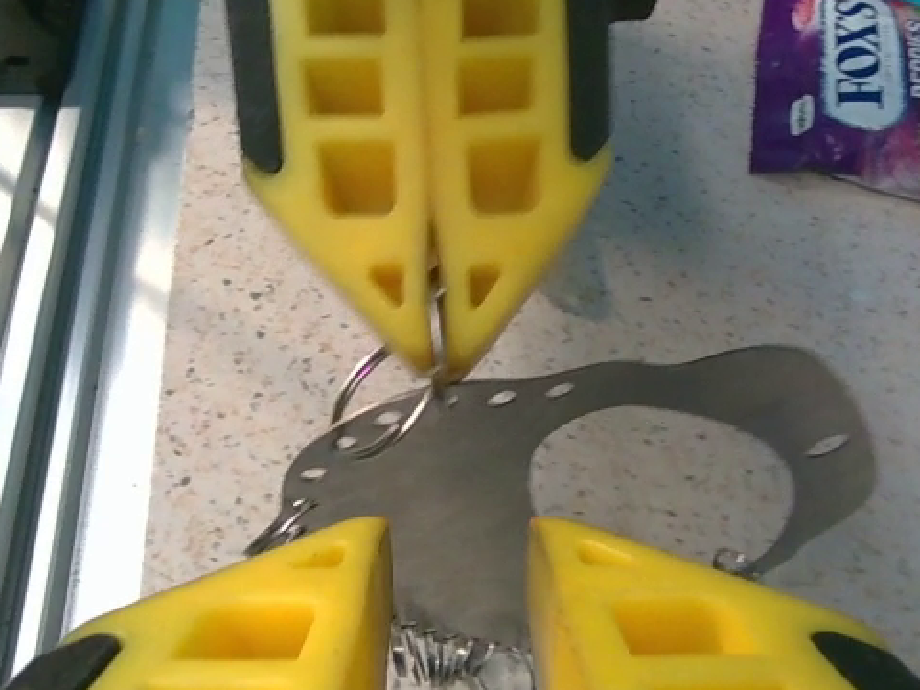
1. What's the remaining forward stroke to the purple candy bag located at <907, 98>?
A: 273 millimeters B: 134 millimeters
A
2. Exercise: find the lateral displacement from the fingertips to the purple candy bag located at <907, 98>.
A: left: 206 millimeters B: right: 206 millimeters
B
